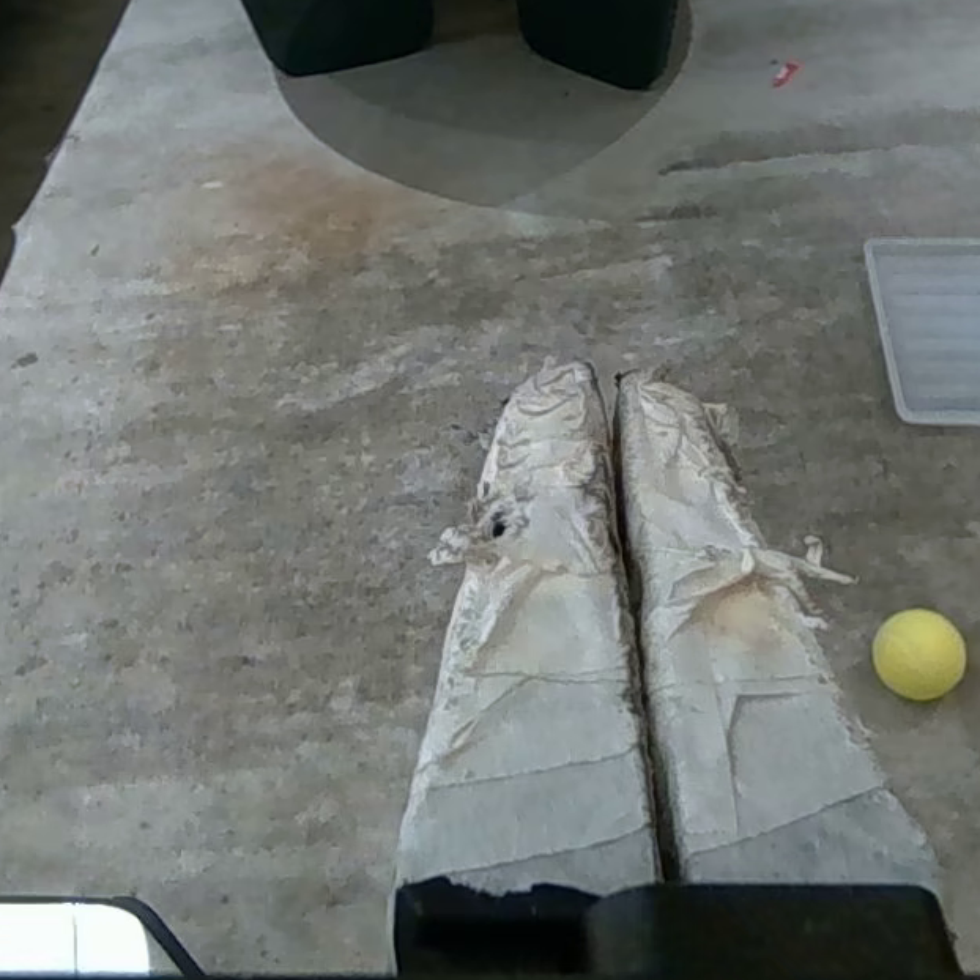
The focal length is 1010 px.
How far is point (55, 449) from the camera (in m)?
1.024
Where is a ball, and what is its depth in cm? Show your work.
Location: (917, 645)
Edges: (873, 654), (965, 654)
Size in the image = 965 - 873 = 92 px
Actual size ≈ 6.4 cm
Distance = focal length · actual size / size in the image = 1010 · 6.4 / 92 = 70.3 cm
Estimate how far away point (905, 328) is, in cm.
103.2
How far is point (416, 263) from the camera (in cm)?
117.0
